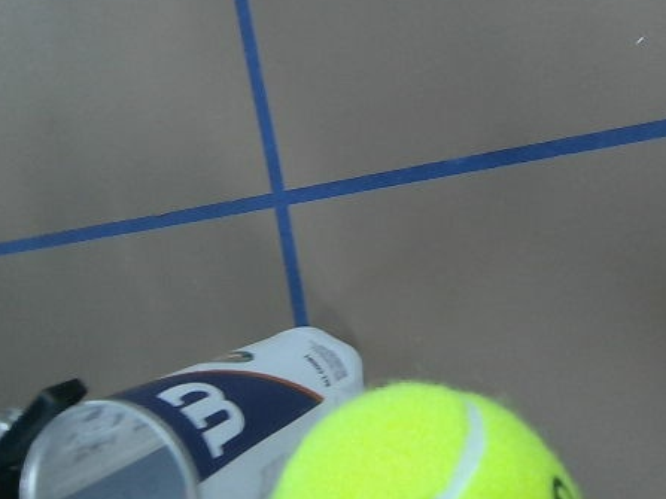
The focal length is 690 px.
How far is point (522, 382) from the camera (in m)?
0.415
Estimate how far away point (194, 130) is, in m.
0.483
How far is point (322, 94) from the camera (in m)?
0.453
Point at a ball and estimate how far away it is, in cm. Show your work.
Location: (414, 452)
Edges: (294, 454), (553, 454)
Size in the image = 553 − 294 = 259 px
Real size ≈ 5.3 cm
Depth = focal length × real size / size in the image = 690 × 5.3 / 259 = 14.1 cm
